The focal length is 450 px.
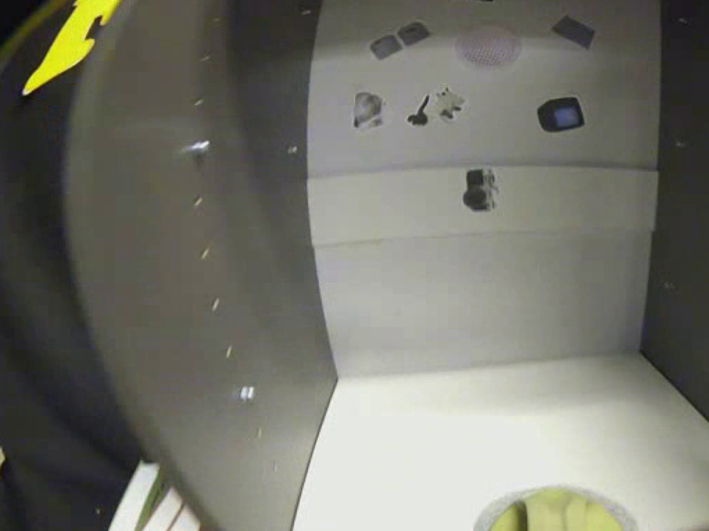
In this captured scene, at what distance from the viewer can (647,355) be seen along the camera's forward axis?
1.360ft

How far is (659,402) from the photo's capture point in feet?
1.075

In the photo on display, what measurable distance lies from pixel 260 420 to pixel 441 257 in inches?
10.57

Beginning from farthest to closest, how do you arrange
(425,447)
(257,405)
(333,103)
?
1. (333,103)
2. (425,447)
3. (257,405)

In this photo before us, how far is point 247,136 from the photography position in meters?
0.298

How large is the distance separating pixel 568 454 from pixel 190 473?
0.924 ft

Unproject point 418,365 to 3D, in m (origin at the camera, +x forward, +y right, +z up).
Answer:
(0.491, 0.071, -0.128)

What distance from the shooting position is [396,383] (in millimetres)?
474

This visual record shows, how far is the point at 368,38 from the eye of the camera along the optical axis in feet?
1.368

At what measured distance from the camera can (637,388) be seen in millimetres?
361

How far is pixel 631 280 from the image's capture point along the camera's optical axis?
0.423 metres

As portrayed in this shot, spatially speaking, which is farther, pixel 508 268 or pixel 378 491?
pixel 508 268

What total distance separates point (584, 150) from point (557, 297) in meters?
0.187

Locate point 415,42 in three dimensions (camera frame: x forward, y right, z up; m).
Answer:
(0.411, 0.033, 0.262)

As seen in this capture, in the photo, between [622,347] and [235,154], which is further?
[622,347]

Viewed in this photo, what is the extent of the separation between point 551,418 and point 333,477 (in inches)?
8.12

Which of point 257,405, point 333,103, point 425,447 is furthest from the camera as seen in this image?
point 333,103

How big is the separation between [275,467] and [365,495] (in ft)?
0.245

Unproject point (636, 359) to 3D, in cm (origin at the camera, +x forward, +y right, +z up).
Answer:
(42.4, 32.1, -12.0)

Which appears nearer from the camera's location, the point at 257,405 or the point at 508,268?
the point at 257,405

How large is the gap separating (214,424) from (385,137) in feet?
1.103

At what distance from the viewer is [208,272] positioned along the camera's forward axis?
0.809 feet

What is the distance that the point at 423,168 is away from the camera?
0.439 metres
